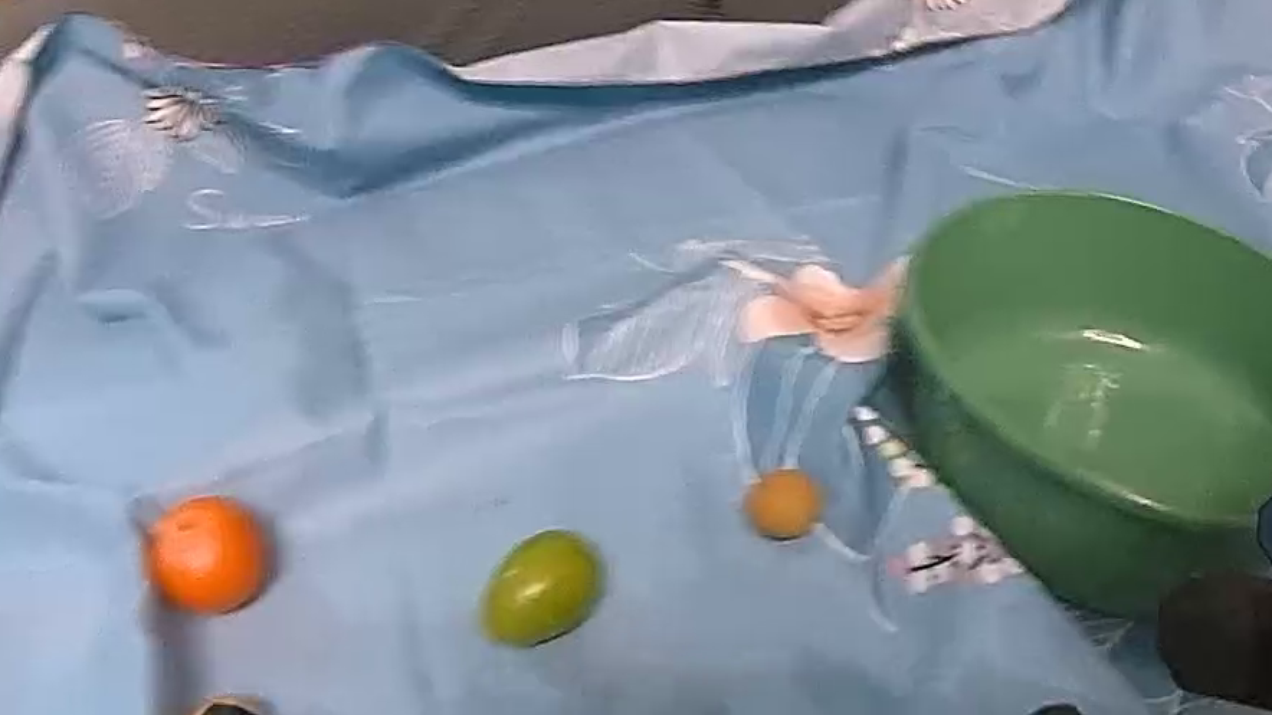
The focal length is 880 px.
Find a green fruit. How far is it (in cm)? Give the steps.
Position in the image: (543, 590)
Edge pixels: (493, 640), (589, 544)
Size in the image = √((589 − 493)² + (640 − 544)²) = 136 px
Real size ≈ 4.6 cm
Distance = focal length × real size ÷ size in the image = 880 × 4.6 ÷ 136 = 29.8 cm
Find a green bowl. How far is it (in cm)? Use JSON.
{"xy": [1110, 376], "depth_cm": 37.0}
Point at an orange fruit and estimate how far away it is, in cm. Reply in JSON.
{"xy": [206, 544], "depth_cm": 29.4}
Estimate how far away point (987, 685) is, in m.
0.253
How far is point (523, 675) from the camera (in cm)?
29.1
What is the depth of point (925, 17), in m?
0.603
